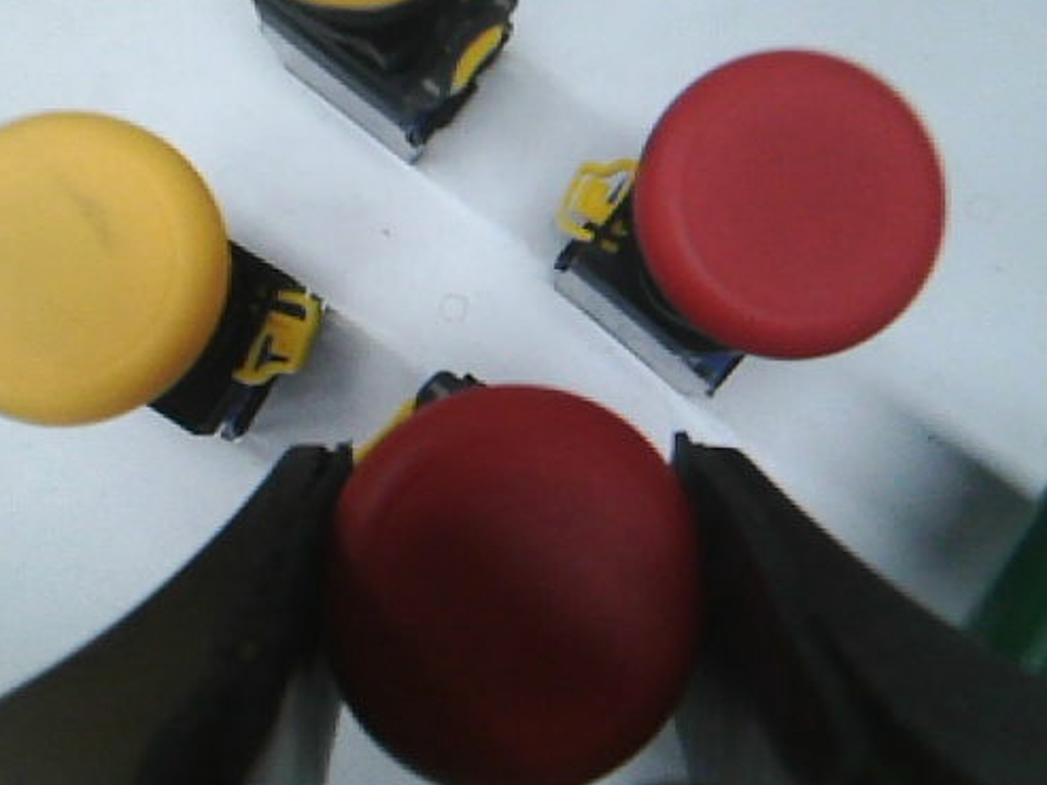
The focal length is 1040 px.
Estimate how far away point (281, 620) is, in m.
0.087
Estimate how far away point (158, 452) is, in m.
0.195
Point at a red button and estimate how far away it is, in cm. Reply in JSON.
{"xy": [788, 185], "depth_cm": 12.8}
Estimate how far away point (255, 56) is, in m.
0.207
